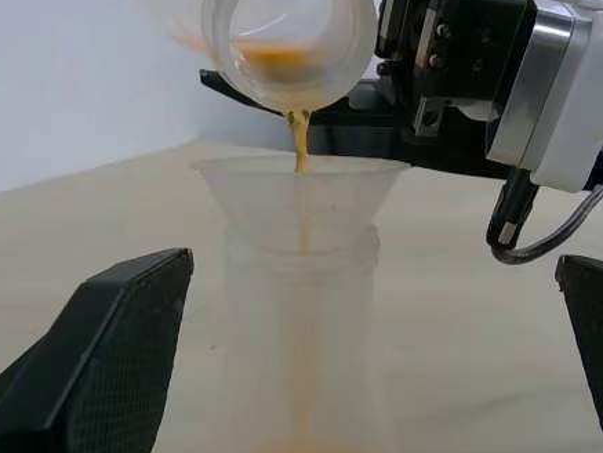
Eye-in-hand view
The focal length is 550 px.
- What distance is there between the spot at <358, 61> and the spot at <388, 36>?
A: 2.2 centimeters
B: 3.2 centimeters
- A
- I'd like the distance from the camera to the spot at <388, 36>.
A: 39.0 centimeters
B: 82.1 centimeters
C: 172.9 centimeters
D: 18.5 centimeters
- D
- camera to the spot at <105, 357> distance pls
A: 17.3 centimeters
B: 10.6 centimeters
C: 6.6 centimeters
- C
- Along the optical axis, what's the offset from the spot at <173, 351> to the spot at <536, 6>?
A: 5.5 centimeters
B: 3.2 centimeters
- A
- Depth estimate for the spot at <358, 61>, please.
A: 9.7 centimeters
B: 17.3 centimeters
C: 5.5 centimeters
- B
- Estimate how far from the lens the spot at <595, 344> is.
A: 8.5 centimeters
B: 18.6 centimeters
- A
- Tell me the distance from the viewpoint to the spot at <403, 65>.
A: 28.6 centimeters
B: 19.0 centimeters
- B
